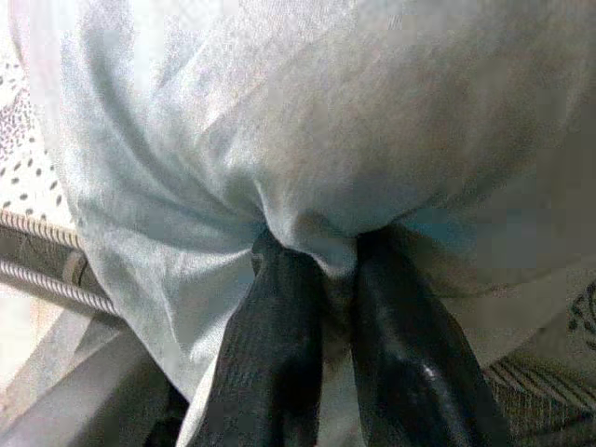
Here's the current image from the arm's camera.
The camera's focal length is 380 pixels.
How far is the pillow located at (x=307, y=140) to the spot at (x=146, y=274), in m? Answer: Approximately 0.082 m
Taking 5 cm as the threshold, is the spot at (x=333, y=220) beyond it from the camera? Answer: Yes
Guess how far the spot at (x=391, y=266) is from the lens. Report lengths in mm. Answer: Approximately 64 mm
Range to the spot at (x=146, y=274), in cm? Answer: Approximately 11.8 cm
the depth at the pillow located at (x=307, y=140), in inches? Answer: Approximately 2.3 in
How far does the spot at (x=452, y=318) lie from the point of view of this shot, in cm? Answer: Approximately 6.3 cm
